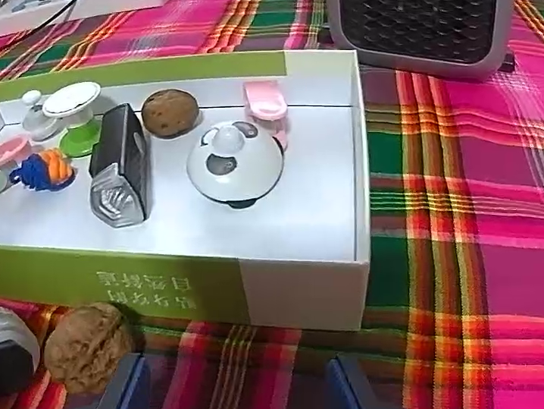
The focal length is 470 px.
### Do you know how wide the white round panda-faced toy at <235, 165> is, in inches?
1.5 inches.

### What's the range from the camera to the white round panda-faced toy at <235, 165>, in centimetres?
19.6 centimetres.

